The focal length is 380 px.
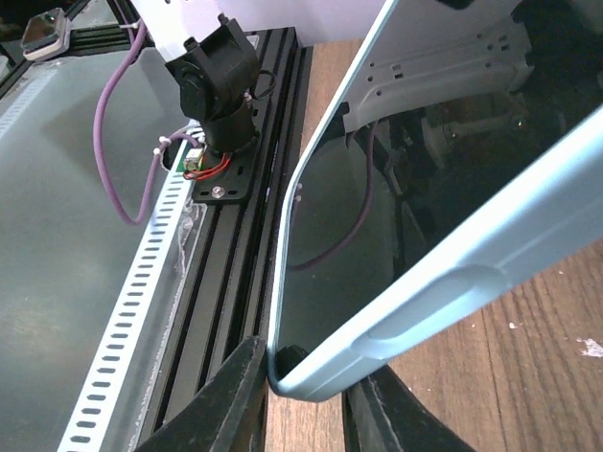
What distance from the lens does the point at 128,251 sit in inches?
16.60

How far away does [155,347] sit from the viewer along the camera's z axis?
1.140 ft

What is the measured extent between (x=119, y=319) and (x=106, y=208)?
165mm

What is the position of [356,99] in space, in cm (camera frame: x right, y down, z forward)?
(1.5, -3.5, 10.3)

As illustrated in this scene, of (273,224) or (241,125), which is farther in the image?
(241,125)

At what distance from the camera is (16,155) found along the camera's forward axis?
0.570 metres

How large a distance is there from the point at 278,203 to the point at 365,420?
1.232 feet

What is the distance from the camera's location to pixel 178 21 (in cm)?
34.1

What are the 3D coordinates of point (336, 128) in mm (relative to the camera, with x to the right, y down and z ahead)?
(10, -28, 108)

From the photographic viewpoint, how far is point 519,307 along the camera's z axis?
317 millimetres

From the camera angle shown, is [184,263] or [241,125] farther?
[241,125]

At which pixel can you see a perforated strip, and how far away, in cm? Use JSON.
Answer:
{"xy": [129, 312], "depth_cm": 37.4}

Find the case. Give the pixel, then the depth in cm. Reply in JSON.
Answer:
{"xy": [454, 302], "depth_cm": 5.1}

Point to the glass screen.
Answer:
[426,187]

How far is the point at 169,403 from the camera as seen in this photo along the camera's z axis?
31.7 centimetres

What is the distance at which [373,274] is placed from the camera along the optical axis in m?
0.066

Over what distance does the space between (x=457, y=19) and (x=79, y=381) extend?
0.400 m

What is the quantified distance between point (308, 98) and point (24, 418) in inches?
19.06

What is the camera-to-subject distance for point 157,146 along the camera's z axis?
0.527 metres

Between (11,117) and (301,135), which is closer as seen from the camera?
(301,135)
